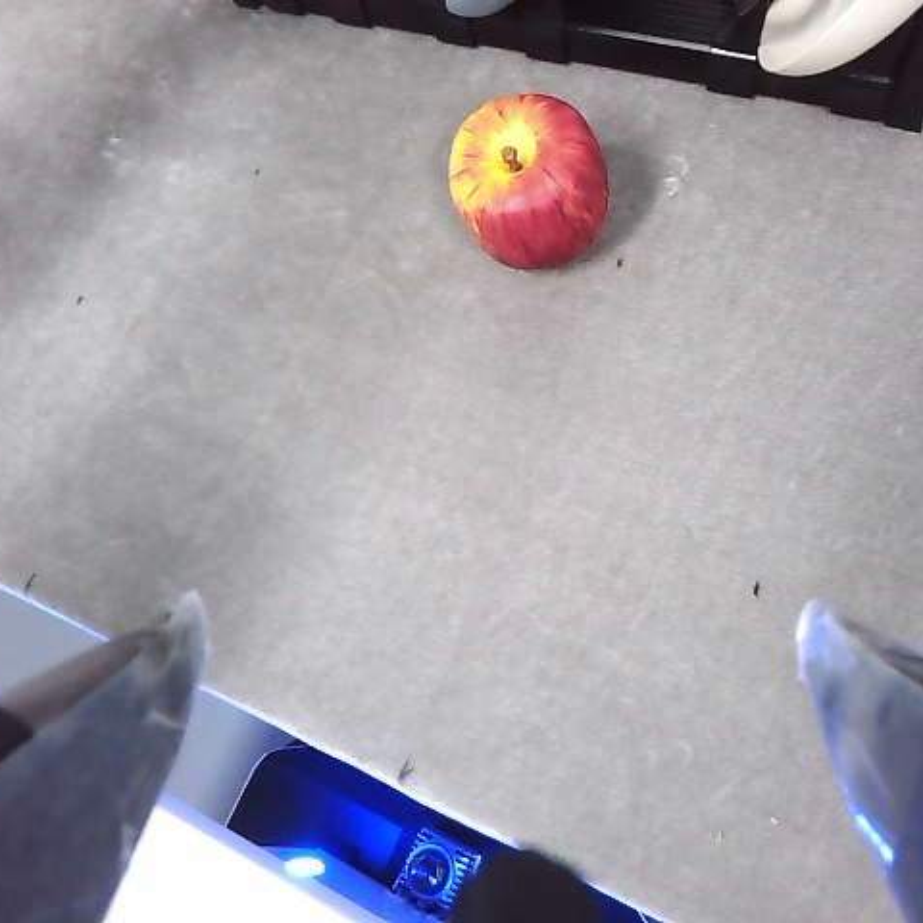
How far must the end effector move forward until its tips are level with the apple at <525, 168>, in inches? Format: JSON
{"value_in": 11}

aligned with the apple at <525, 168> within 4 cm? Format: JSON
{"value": false}

